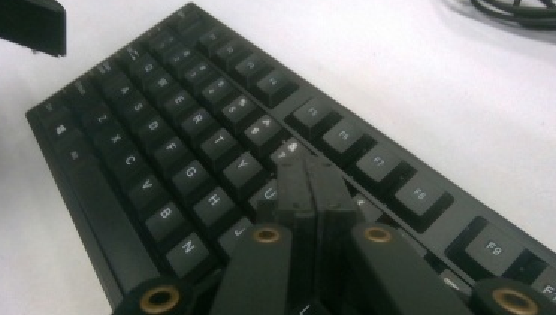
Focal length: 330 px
measured depth of point (363, 109):
17 centimeters
measured depth of point (142, 88):
19 centimeters
measured depth of point (329, 230):
8 centimeters
measured depth of point (444, 63):
18 centimeters
measured depth of point (461, 305):
5 centimeters
measured depth of point (411, 311):
5 centimeters
